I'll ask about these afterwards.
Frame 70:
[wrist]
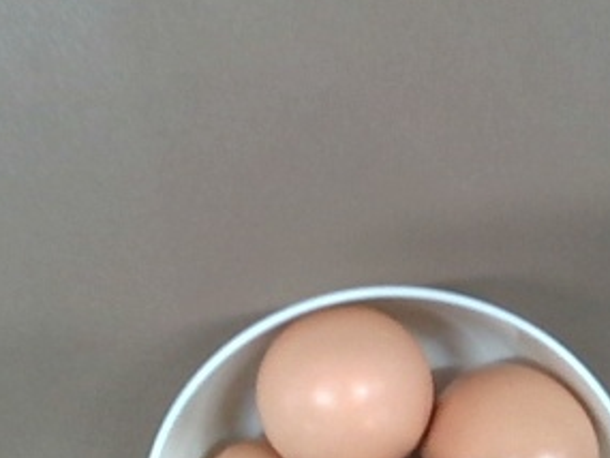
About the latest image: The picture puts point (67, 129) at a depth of 22.9 centimetres.
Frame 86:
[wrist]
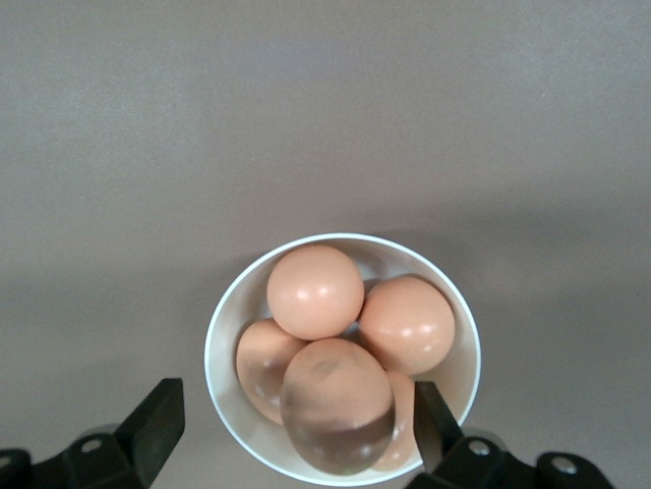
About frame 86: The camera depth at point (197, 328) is 21.5 centimetres.
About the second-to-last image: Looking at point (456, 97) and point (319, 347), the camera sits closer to point (319, 347).
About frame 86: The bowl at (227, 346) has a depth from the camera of 18.4 centimetres.
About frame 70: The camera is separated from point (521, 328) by 18.3 centimetres.
